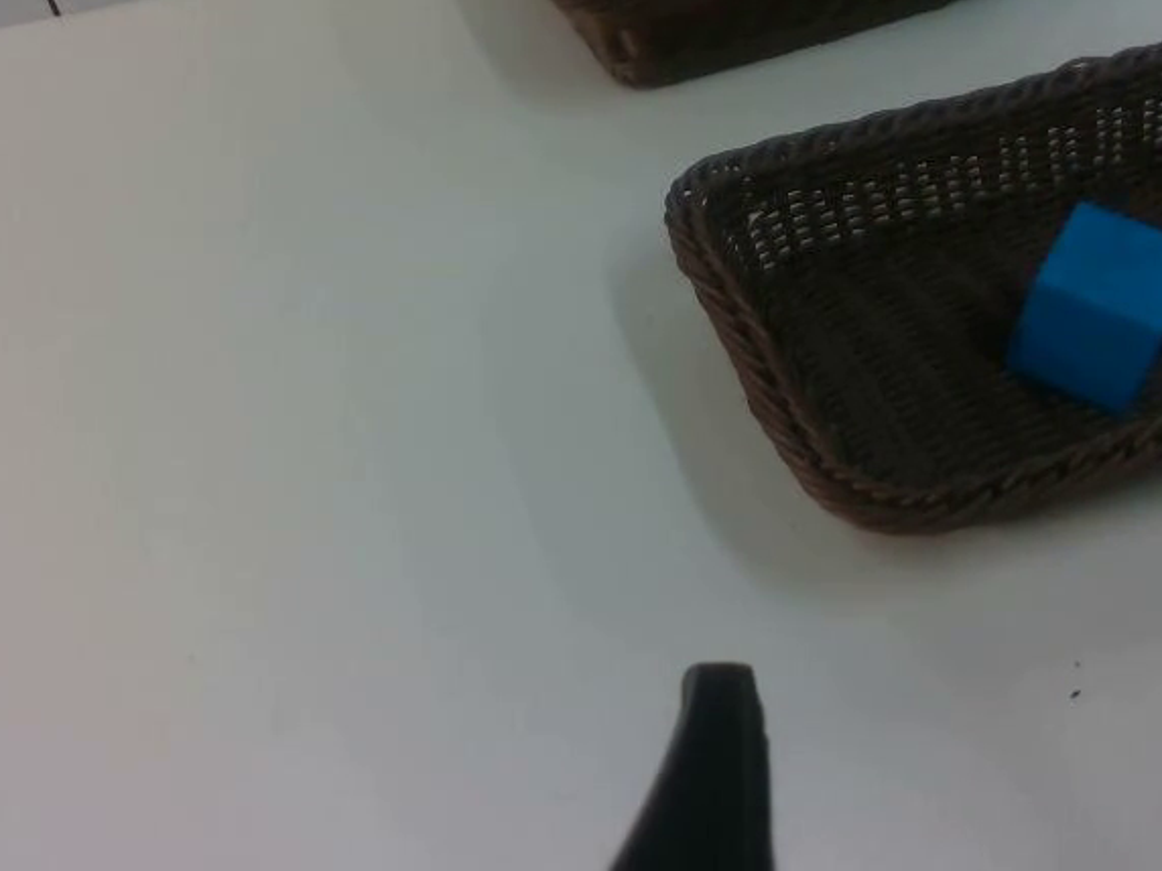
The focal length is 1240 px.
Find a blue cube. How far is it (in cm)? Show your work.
Position in the image: (1106, 297)
Edge pixels: (1063, 391), (1140, 225)
Apparent span = √((1140 − 1063)² + (391 − 225)²) = 183 px
Physical span ≈ 6.8 cm
Depth = focal length × physical span ÷ apparent span = 1240 × 6.8 ÷ 183 = 46.1 cm
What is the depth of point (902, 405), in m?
0.49
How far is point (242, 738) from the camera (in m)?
0.42
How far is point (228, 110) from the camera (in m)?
0.64
